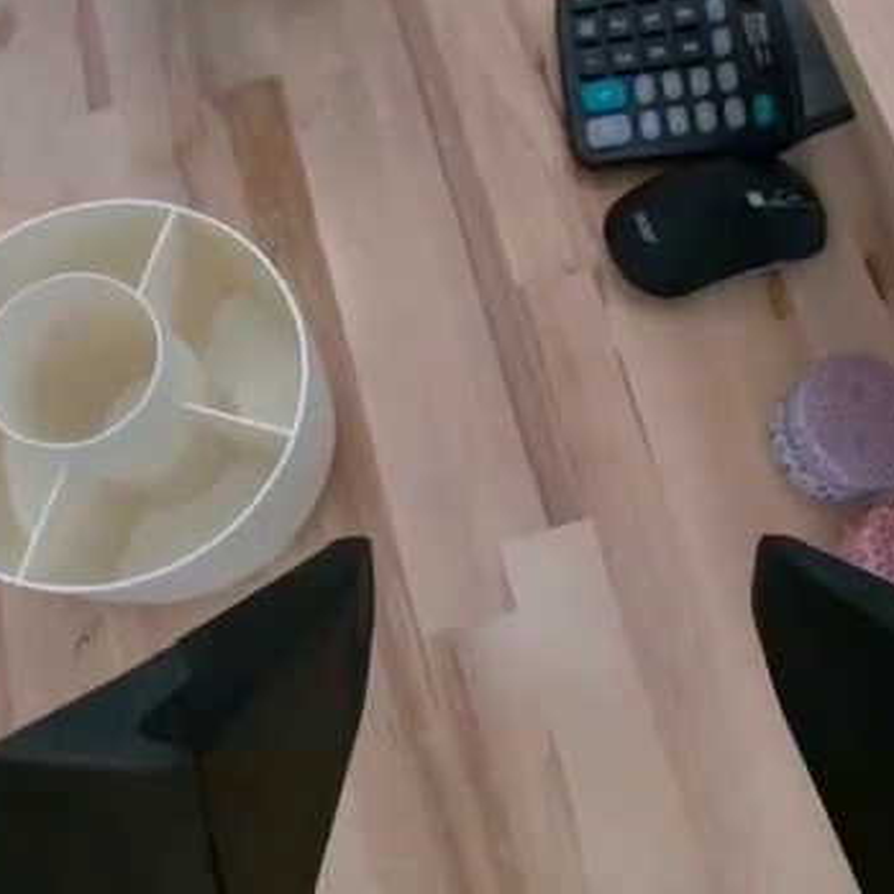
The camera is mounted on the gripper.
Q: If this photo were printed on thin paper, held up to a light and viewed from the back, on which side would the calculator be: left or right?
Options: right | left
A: left
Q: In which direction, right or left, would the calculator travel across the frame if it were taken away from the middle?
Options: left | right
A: right
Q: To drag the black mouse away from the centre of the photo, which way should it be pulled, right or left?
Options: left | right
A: right
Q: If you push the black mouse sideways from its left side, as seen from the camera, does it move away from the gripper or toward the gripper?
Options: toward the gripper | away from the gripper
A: away from the gripper
